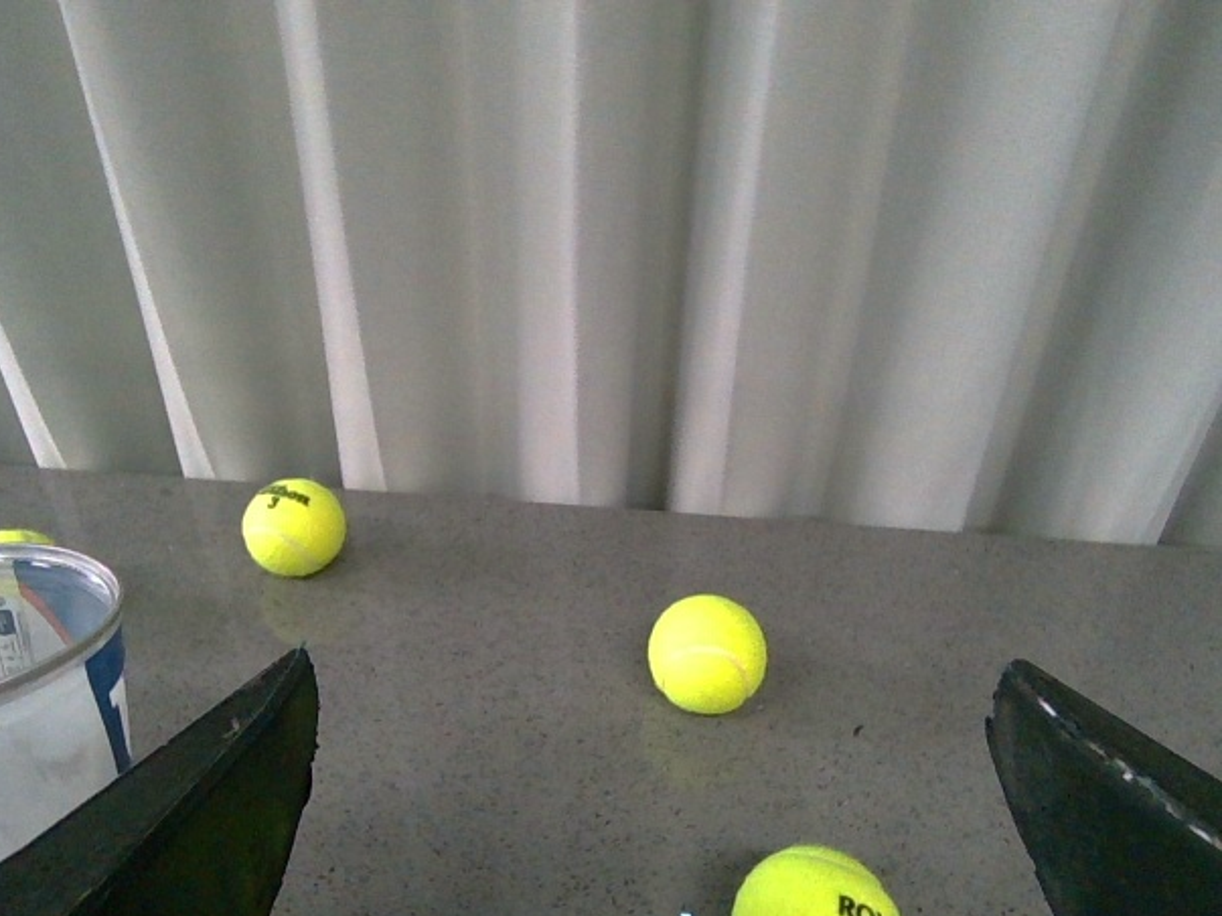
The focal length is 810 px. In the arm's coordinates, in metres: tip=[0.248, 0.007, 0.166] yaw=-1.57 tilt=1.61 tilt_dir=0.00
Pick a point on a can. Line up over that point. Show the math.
Can: pixel (27, 694)
Where the gripper would land: below the image
Offset right in the image: about -0.161 m
Offset up in the image: about 0.091 m
Image right, in the arm's axes = (cos(yaw), sin(yaw)) = (cos(-1.57), sin(-1.57)) = (0.001, -1.000)
Image up, in the arm's axes = (-sin(yaw), cos(yaw)) = (1.000, 0.001)
Move = offset right * image right + offset up * image up = -0.161 * (0.001, -1.000) + 0.091 * (1.000, 0.001) = (0.091, 0.161) m
Target = tip + move = (0.248, 0.007) + (0.091, 0.161) = (0.339, 0.168) m
Distance to move = sqrt(0.091^2 + 0.161^2) = 0.185 m
Lined up to begin with (within 0.02 m)? 0.185 >= 0.02, so no
